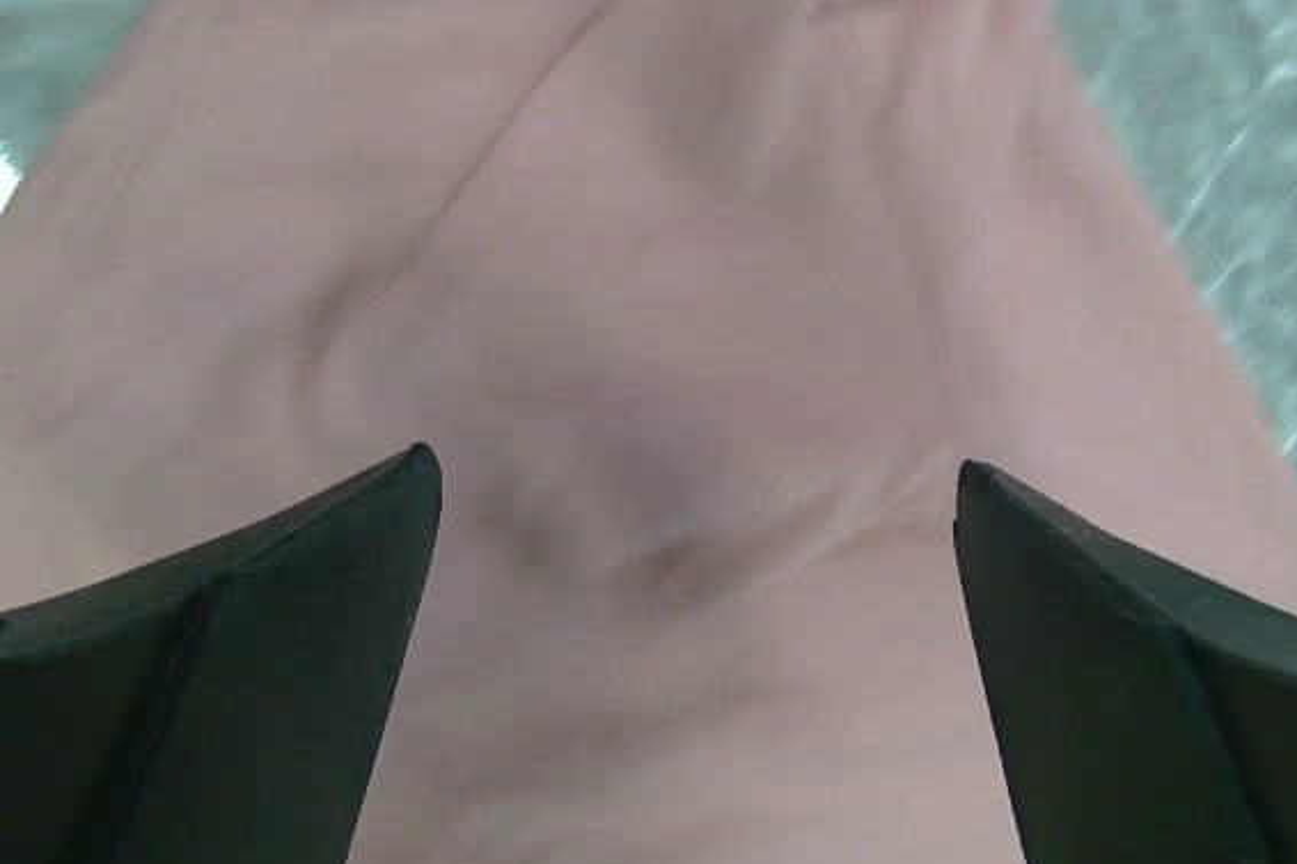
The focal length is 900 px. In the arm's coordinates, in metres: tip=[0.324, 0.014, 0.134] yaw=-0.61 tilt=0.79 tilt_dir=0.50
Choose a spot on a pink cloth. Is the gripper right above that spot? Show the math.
Pink cloth: at (658, 168)
Where the gripper would land: (540, 356)
Error right in the image ≈ 0.036 m
Error up in the image ≈ 0.053 m
Image right, in the arm's axes = (cos(yaw), sin(yaw)) = (cos(-0.61), sin(-0.61)) = (0.820, -0.573)
Image up, in the arm's axes = (-sin(yaw), cos(yaw)) = (0.573, 0.820)
Move = error right × image right + error up × image up = 0.036 × (0.820, -0.573) + 0.053 × (0.573, 0.820) = (0.060, 0.023) m
Target = tip + move = (0.324, 0.014) + (0.060, 0.023) = (0.384, 0.037) m
Length of the move = √(0.060² + 0.023²) = 0.064 m
Lined up (within 0.02 m)? 0.064 ≥ 0.02, so no
